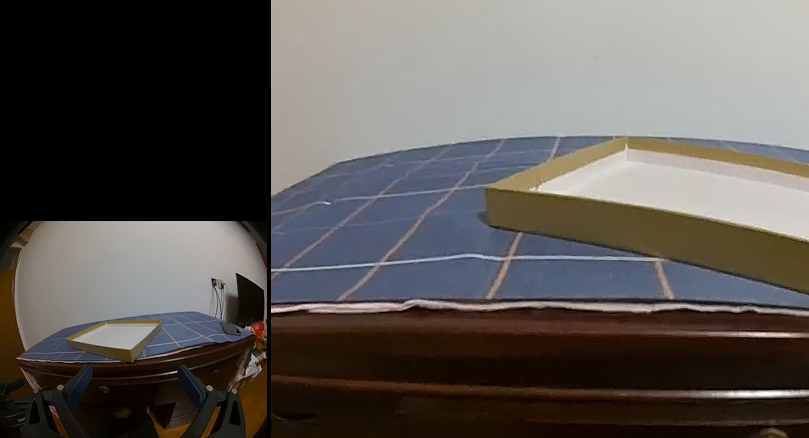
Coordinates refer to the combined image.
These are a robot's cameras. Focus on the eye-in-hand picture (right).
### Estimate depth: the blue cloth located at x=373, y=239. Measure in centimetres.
31.4cm

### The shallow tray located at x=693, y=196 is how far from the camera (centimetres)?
37.9cm

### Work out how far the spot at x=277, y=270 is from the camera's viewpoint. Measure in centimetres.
28.2cm

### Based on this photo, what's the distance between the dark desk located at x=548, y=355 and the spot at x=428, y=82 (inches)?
31.1in

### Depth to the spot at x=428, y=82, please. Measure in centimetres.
87.0cm

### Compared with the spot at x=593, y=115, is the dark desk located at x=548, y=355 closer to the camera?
yes

